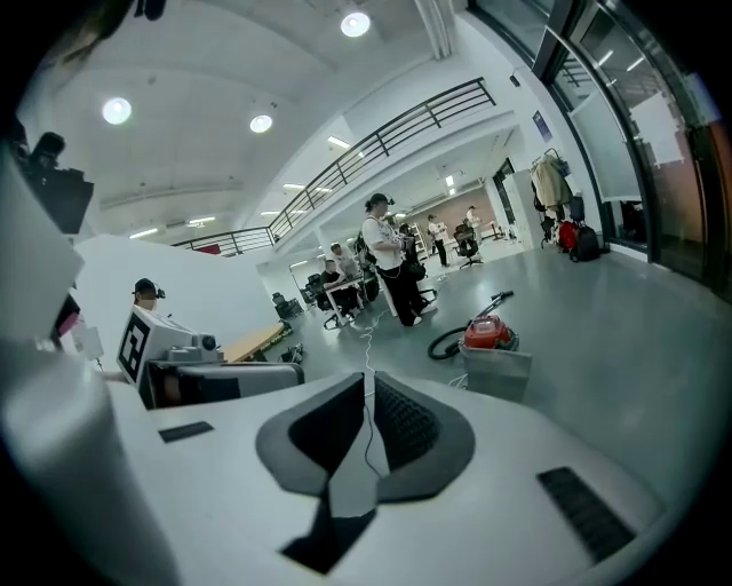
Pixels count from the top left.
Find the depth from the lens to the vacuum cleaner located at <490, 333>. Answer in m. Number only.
0.73
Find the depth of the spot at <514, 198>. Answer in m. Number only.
3.03
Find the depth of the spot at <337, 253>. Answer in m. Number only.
3.24
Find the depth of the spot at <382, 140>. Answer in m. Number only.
3.39
